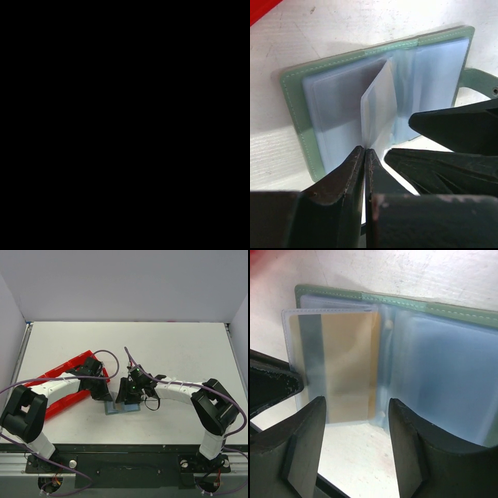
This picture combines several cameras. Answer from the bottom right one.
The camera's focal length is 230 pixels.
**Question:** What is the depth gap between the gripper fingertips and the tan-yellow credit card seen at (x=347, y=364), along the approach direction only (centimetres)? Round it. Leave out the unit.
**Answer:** 2

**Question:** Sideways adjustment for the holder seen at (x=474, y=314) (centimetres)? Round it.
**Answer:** 6 right

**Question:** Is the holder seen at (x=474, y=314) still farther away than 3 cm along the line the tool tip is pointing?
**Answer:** No.

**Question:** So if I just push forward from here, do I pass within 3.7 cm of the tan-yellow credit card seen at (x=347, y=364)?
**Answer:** Yes.

